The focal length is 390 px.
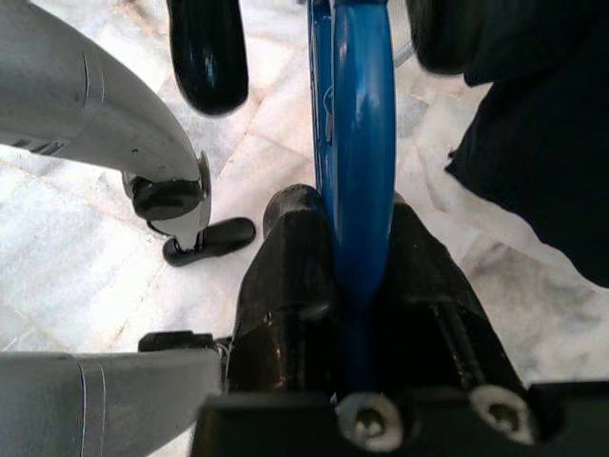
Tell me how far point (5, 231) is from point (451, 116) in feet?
3.233

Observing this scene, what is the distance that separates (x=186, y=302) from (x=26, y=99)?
1.790 ft

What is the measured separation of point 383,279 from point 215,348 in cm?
33.3

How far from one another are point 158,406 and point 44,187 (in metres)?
0.773

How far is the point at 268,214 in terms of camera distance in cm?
9.0

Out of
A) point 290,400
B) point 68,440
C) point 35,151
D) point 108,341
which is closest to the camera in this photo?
point 290,400

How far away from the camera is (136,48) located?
953 mm

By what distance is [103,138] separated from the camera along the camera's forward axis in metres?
0.280

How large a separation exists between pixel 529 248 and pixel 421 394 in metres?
0.808

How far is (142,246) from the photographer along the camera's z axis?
76.5 centimetres

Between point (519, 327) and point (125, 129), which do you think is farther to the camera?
point (519, 327)

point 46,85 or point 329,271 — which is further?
point 46,85

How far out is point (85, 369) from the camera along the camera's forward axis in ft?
0.726

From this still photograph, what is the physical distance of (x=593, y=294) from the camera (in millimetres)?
717

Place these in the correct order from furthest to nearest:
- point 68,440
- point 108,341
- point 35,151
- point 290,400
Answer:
point 108,341 > point 35,151 > point 68,440 > point 290,400

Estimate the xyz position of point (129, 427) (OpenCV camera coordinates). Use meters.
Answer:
(-0.110, 0.128, 0.238)

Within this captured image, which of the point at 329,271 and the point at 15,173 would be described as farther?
the point at 15,173

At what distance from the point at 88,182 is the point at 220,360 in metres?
0.657

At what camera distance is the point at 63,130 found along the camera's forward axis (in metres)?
0.254

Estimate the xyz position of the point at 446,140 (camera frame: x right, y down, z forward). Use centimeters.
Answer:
(30.2, -17.6, 82.8)

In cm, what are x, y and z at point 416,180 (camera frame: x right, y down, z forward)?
(22.8, -8.6, 80.0)

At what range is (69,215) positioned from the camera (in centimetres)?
80.3

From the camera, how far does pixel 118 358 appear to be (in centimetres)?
25.0
